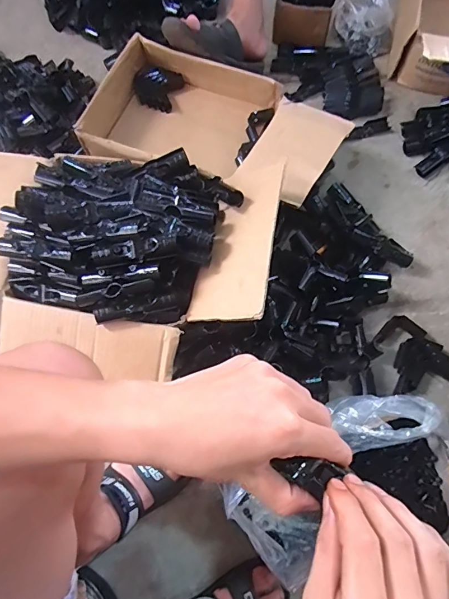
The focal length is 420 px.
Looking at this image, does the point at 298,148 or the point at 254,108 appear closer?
the point at 298,148

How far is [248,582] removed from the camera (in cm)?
63.0

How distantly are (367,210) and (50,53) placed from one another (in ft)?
2.780

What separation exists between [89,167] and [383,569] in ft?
2.261

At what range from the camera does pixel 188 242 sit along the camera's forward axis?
0.629 meters

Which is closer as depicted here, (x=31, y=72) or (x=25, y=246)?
(x=25, y=246)

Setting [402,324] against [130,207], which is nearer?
[130,207]

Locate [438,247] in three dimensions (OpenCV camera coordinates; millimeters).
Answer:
(425, -102, 836)

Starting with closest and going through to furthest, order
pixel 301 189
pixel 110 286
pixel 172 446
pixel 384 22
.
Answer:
1. pixel 172 446
2. pixel 110 286
3. pixel 301 189
4. pixel 384 22

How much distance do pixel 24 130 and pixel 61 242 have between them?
0.379 meters

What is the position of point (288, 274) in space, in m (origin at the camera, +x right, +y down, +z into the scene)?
(0.116, -0.046, 0.762)

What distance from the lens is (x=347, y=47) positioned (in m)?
1.011

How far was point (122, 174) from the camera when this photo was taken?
0.734 meters

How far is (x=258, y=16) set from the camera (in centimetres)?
94.7

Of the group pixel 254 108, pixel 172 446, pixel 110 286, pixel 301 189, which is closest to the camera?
pixel 172 446

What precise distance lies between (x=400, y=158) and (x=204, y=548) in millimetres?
859

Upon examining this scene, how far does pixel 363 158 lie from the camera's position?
922mm

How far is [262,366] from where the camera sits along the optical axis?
0.282m

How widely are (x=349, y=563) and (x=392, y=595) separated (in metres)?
0.024

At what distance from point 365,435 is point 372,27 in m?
0.954

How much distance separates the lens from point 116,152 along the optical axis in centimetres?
81.6

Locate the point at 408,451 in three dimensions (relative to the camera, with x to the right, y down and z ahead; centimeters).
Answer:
(29.5, 24.5, 66.6)

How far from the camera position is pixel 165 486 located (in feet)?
2.185
